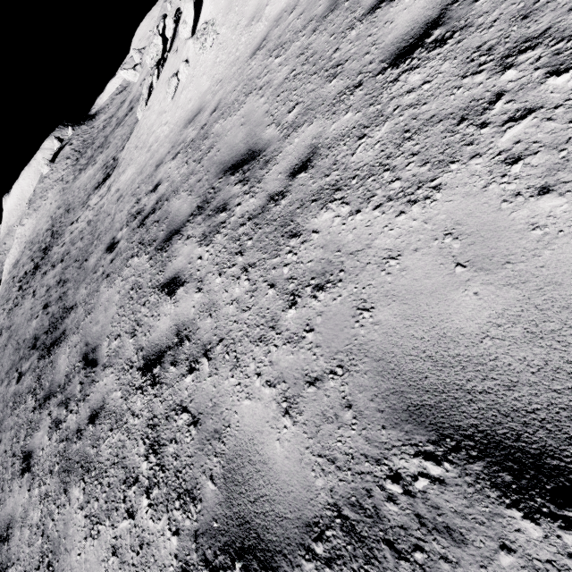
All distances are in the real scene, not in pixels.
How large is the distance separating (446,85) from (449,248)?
1.33m

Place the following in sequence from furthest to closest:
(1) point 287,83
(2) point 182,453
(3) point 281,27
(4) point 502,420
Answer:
(3) point 281,27, (1) point 287,83, (2) point 182,453, (4) point 502,420

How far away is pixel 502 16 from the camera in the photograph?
195 centimetres

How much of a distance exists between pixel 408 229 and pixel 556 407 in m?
1.14

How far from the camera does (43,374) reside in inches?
253

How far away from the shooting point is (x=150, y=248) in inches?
199

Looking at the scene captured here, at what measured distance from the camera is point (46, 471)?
4074 millimetres

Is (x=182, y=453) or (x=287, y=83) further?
(x=287, y=83)

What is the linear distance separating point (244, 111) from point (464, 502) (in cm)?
525

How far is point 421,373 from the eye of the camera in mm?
1483

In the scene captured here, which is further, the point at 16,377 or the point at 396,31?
the point at 16,377

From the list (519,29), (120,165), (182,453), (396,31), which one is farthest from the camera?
(120,165)

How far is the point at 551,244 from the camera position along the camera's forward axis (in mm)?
1314

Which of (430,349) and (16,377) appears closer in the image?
(430,349)

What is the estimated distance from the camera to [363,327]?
180cm

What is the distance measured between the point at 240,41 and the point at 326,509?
8.02 metres

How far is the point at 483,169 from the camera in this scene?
1.66 m

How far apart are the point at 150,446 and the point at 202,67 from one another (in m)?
8.41

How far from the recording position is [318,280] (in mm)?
2201

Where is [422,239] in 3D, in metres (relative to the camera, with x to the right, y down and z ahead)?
(0.83, -0.28, 1.75)

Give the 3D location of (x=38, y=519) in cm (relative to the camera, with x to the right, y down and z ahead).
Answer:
(-312, 295, 361)

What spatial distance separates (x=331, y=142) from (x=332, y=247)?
1.19 m

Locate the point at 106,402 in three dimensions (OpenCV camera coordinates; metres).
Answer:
(-2.36, 1.53, 3.76)
